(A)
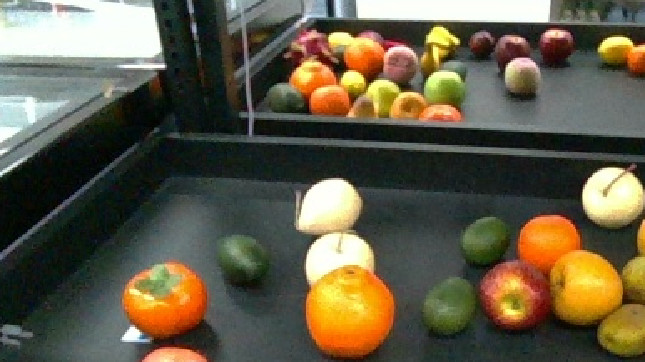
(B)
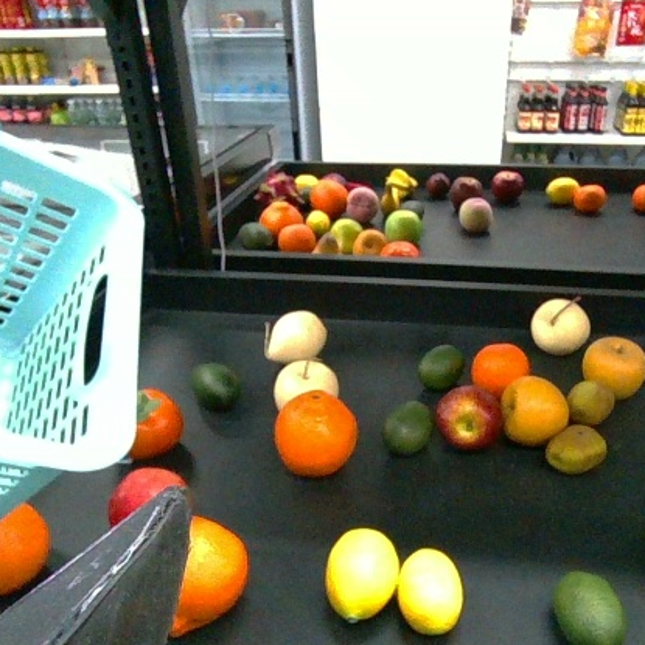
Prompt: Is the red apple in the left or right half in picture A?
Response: right

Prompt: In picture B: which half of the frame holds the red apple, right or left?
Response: right

